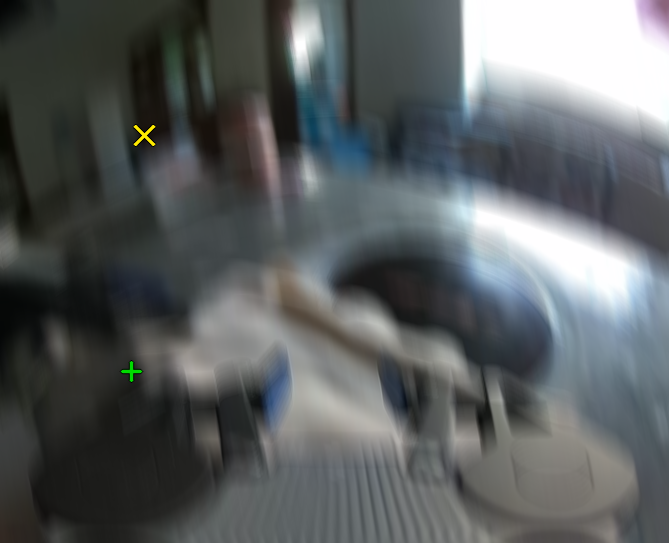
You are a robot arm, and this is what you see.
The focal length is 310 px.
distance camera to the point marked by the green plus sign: 21 cm
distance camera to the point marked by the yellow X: 358 cm
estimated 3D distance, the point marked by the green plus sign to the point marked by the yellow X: 493 cm
